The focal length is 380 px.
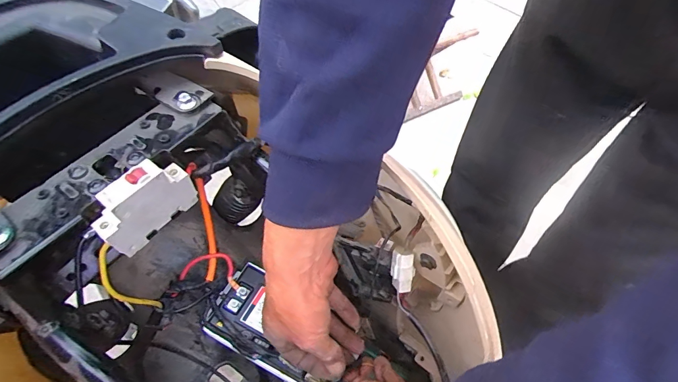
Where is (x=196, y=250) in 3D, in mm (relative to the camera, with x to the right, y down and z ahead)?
(-167, 70, 441)

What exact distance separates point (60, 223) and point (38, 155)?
0.067 metres

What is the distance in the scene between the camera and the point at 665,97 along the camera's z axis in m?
0.353

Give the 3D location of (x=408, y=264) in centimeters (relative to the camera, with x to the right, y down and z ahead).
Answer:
(6.9, 7.3, 37.5)

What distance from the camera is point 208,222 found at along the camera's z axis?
398mm

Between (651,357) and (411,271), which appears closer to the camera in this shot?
(651,357)

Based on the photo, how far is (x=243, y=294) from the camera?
41.8cm

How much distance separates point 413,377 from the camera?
1.609 feet

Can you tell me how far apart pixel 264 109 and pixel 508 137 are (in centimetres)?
38.6

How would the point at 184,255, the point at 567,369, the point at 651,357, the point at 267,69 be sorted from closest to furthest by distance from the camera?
1. the point at 651,357
2. the point at 567,369
3. the point at 267,69
4. the point at 184,255

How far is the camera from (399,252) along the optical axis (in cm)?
38.0

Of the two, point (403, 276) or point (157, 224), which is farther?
point (403, 276)

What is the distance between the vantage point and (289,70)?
8.42 inches

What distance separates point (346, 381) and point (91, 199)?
272 mm

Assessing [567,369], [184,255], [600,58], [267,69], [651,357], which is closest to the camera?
[651,357]

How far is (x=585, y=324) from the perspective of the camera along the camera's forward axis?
0.171 metres

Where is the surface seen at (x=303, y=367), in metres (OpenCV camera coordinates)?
(-0.034, 0.167, 0.359)

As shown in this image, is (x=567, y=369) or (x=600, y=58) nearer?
(x=567, y=369)

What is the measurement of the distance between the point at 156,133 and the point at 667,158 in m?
0.475

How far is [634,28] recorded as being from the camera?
1.133 feet

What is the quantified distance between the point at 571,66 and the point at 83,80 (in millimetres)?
457

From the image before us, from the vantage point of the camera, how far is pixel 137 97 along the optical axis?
12.93 inches

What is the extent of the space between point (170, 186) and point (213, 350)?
0.866ft
